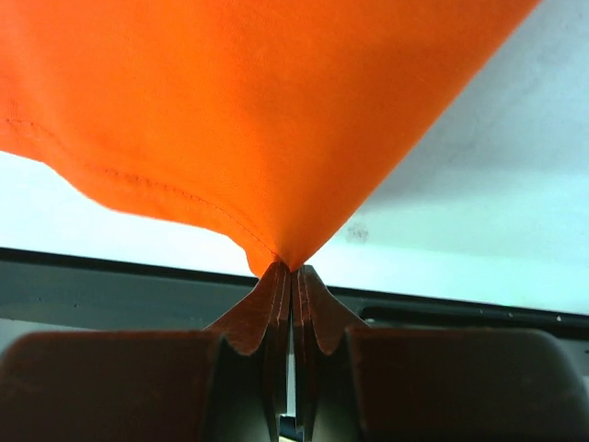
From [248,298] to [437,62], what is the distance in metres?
0.08

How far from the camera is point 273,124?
122 millimetres

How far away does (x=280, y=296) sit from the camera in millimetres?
103

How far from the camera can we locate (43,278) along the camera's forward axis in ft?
0.90

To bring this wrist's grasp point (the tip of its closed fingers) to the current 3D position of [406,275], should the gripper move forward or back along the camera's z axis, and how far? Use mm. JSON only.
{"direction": "forward", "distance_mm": 48}

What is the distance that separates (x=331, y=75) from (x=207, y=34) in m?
0.04

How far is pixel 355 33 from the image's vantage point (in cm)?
9.5

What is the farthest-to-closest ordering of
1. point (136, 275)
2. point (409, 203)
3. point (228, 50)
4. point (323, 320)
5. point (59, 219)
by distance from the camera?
1. point (136, 275)
2. point (59, 219)
3. point (409, 203)
4. point (228, 50)
5. point (323, 320)

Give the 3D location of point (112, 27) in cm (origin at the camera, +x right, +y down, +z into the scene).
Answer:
(-5.2, -5.6, 10.4)

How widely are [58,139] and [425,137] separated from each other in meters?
0.14

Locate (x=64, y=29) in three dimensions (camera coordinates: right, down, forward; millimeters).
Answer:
(-67, -56, 106)

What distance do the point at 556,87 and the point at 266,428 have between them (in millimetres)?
116

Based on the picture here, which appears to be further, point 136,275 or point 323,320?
point 136,275

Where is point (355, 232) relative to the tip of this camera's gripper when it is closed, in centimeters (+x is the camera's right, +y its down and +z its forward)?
(3.3, -1.3, 2.2)

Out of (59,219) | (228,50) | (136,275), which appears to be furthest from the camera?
(136,275)

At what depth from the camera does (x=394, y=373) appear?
0.03 m

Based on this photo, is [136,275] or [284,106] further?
[136,275]

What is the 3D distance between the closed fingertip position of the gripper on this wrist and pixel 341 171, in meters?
0.04

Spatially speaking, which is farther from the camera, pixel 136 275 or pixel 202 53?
pixel 136 275

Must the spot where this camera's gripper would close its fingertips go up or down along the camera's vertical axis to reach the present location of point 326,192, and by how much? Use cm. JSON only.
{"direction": "up", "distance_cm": 2.9}

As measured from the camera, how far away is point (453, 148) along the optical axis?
0.12 m

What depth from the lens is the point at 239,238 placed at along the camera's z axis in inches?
7.06

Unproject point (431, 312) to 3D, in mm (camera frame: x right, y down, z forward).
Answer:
(87, 59, 228)

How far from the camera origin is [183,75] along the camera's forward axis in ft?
0.37

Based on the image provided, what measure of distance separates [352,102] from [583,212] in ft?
0.35

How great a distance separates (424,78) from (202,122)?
0.07 metres

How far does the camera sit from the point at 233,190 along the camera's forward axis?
14.8cm
